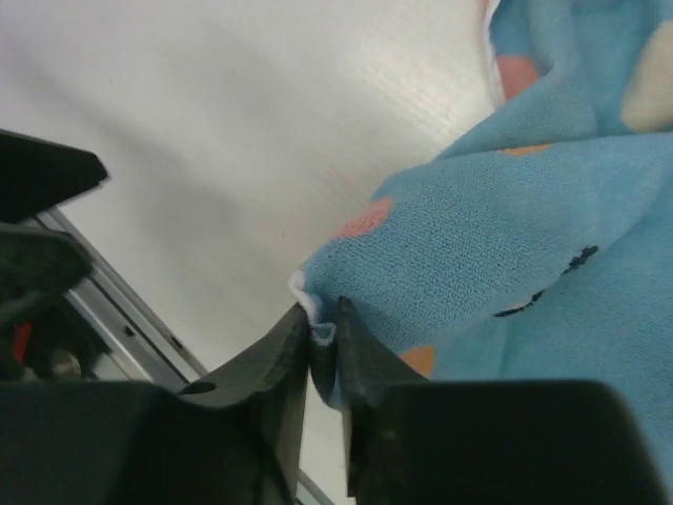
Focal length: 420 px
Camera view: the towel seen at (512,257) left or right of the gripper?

right

